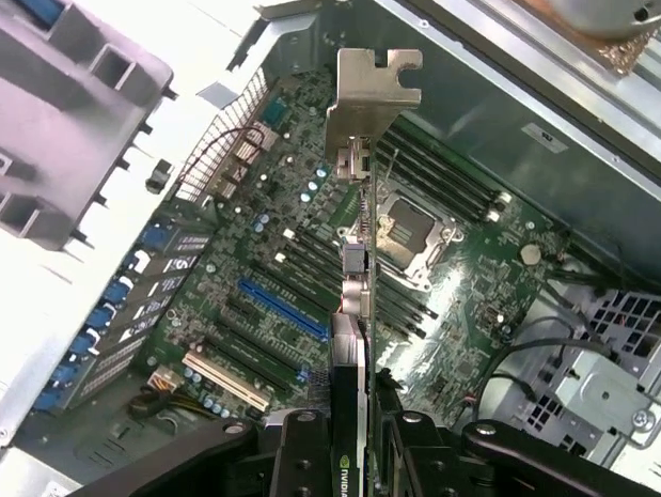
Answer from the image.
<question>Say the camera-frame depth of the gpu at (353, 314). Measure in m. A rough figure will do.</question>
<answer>0.15 m</answer>
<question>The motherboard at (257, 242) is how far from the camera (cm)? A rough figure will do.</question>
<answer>38 cm</answer>
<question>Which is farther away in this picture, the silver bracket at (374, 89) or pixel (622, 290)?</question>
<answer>Pixel (622, 290)</answer>
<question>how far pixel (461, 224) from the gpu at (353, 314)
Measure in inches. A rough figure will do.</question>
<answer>11 in</answer>
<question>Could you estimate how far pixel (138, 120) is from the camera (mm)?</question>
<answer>394 mm</answer>
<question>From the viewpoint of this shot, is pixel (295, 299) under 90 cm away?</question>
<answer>Yes</answer>
